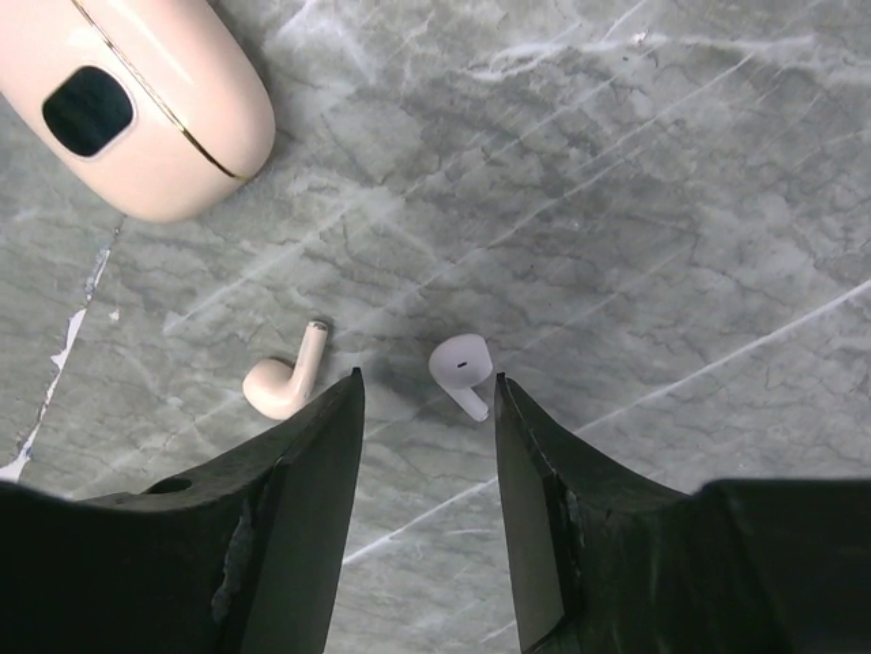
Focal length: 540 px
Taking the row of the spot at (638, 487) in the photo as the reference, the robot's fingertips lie above it.
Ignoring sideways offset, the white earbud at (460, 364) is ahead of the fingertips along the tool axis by 13 mm.
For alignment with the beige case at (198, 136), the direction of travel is left.
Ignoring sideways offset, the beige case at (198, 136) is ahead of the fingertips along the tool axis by 15 mm.
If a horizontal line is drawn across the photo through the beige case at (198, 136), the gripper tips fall below it.
